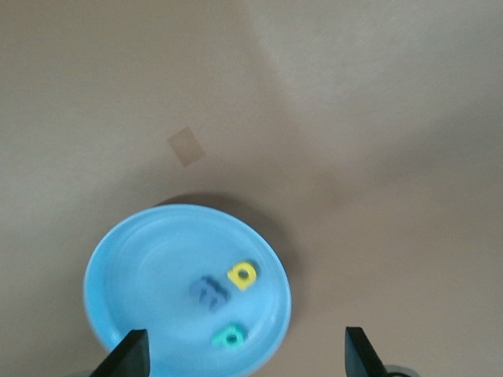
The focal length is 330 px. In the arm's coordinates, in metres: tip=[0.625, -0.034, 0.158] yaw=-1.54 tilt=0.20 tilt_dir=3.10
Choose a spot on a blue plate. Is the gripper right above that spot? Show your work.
Blue plate: at (139, 273)
Spot straight below the gripper: (260, 223)
Offset right in the picture: about -0.123 m
Offset up in the picture: about -0.048 m
Picture right, in the arm's axes = (cos(yaw), sin(yaw)) = (cos(-1.54), sin(-1.54)) = (0.031, -1.000)
Picture up, in the arm's axes = (-sin(yaw), cos(yaw)) = (1.000, 0.031)
Move = offset right * picture right + offset up * picture up = -0.123 * (0.031, -1.000) + (-0.048) * (1.000, 0.031) = (-0.052, 0.122) m
Goal = tip + move = (0.625, -0.034) + (-0.052, 0.122) = (0.573, 0.088) m
Length of the move = sqrt((-0.052)^2 + 0.122^2) = 0.133 m
Lined up (within 0.02 m)? 0.133 >= 0.02, so no
